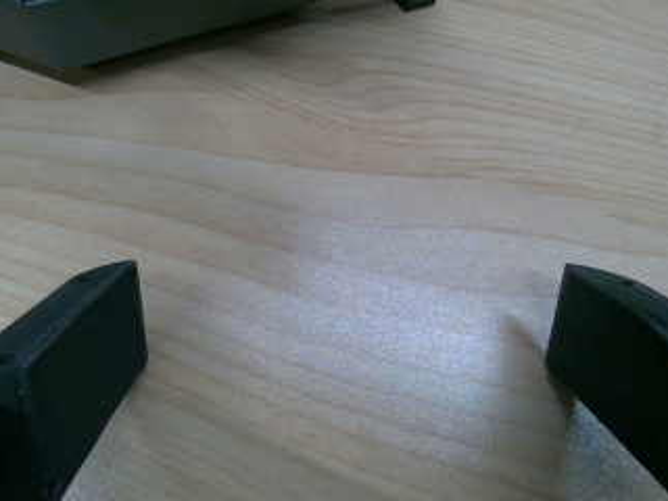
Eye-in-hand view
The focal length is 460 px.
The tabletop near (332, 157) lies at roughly 3.4 in from the camera.
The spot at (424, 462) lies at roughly 2.5 in from the camera.
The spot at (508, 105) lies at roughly 3.8 in from the camera.
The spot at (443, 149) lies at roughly 3.5 in from the camera.
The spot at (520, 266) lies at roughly 3.1 in from the camera.
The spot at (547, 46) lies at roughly 4.2 in from the camera.
